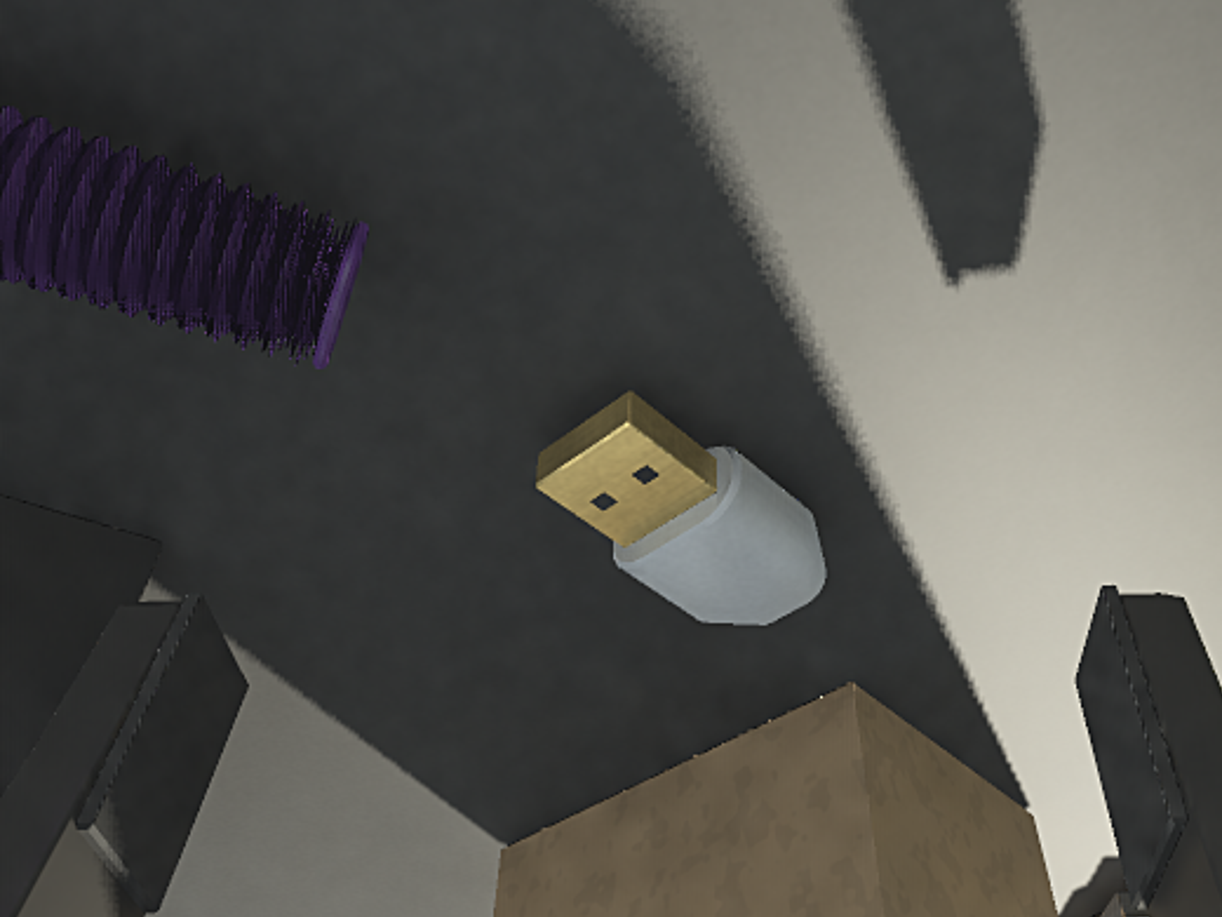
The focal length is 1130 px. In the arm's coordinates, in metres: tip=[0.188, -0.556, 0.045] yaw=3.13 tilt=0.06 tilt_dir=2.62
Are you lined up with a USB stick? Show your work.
USB stick: at (687, 516)
Where the gripper would land: (656, 557)
Error right in the picture ≈ 0.003 m
Error up in the picture ≈ 0.003 m
Picture right, in the arm's axes = (cos(yaw), sin(yaw)) = (cos(3.13), sin(3.13)) = (-1.000, 0.012)
Picture up, in the arm's axes = (-sin(yaw), cos(yaw)) = (-0.012, -1.000)
Move = error right × picture right + error up × picture up = 0.003 × (-1.000, 0.012) + 0.003 × (-0.012, -1.000) = (-0.003, -0.003) m
New position = tip + move = (0.188, -0.556) + (-0.003, -0.003) = (0.185, -0.559) m
Distance to move = √((-0.003)² + (-0.003)²) = 0.004 m
Lined up (within 0.02 m)? 0.004 < 0.02, so yes
